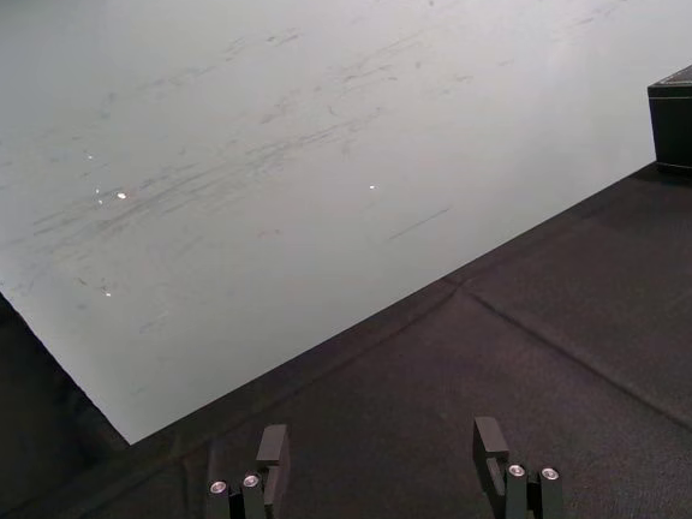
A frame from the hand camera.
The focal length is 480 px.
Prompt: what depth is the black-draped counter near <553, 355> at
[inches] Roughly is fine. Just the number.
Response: 15

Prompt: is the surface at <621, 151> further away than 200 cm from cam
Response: no

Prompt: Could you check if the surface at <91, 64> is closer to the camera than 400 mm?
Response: no

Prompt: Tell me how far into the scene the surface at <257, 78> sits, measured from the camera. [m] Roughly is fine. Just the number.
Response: 0.63

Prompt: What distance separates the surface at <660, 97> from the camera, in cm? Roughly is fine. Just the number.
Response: 49

